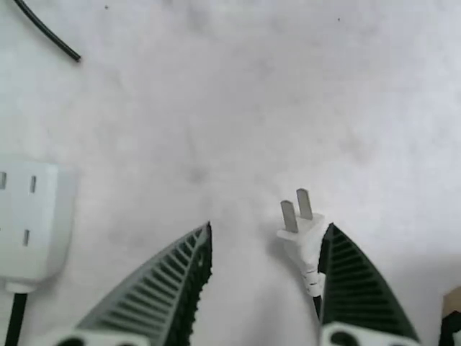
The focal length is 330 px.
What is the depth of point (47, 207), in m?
0.151
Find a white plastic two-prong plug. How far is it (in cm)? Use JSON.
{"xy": [302, 241], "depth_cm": 16.1}
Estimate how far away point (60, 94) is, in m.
0.157
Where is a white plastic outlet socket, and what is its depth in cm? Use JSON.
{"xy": [29, 217], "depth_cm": 15.1}
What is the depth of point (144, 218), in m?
0.166
